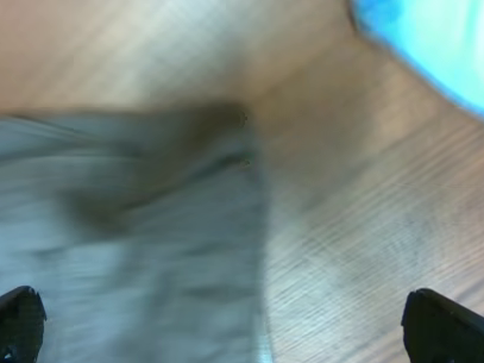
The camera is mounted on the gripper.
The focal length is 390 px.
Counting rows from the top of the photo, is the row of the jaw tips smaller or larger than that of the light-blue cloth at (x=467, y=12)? larger
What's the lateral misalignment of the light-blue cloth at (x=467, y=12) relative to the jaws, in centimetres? right 8.9 centimetres
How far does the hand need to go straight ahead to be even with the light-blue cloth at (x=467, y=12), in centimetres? 8.0 centimetres
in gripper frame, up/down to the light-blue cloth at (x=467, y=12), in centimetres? up 6.5 centimetres
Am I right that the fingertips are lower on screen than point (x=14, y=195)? yes
